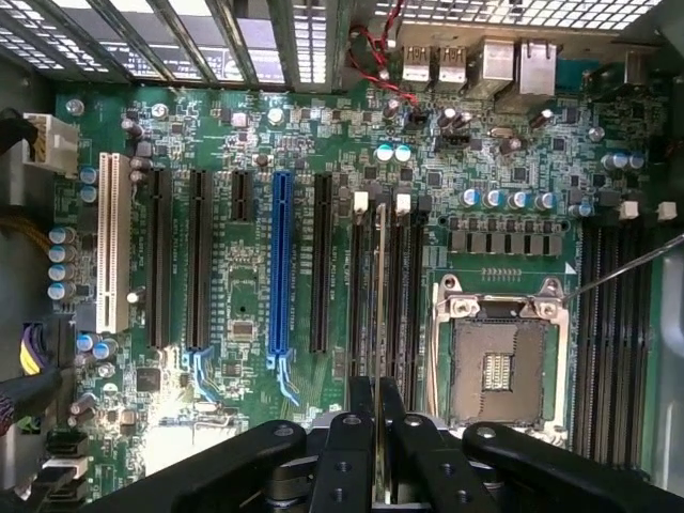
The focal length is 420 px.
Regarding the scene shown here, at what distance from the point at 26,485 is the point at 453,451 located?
22.3 cm

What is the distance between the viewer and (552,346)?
0.739ft

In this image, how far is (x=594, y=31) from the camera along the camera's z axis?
0.185 m

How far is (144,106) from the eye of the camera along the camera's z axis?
0.212 metres

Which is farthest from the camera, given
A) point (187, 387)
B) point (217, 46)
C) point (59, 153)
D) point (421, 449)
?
point (187, 387)

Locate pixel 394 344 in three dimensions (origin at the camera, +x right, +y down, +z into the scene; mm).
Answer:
(28, 43, 216)

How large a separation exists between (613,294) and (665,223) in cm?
4.4

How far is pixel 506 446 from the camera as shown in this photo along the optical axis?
95 millimetres

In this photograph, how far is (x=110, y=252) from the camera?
0.650 feet

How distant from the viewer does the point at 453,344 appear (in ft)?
0.726

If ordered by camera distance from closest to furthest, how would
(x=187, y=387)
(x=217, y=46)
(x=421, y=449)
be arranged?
(x=421, y=449) < (x=217, y=46) < (x=187, y=387)

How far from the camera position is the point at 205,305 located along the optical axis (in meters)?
0.213

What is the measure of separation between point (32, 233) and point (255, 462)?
180mm

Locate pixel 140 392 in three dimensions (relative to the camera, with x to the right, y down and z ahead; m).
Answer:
(-0.104, 0.068, 0.216)

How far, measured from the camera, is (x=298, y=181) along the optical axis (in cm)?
21.7

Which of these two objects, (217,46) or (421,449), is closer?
(421,449)

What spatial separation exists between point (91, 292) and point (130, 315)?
0.075 feet

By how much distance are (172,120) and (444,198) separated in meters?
0.145

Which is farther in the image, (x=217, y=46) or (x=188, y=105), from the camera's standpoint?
(x=188, y=105)

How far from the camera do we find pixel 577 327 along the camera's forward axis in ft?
0.742

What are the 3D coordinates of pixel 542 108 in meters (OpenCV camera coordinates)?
(0.107, -0.081, 0.221)

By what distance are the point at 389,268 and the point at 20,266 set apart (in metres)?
0.179

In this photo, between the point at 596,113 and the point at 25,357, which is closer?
the point at 25,357
